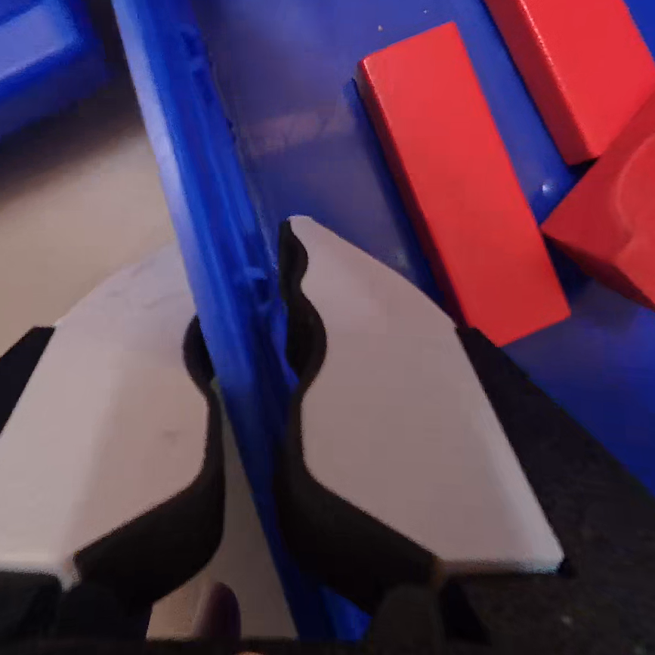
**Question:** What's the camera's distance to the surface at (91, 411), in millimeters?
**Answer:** 78

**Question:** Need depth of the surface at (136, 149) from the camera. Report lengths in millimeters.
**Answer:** 175

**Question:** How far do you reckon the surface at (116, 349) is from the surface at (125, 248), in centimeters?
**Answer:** 9.8

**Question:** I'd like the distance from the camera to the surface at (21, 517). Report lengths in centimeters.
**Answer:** 6.5

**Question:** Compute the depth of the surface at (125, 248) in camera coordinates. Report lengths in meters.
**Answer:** 0.177

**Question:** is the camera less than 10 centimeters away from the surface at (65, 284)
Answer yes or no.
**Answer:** No

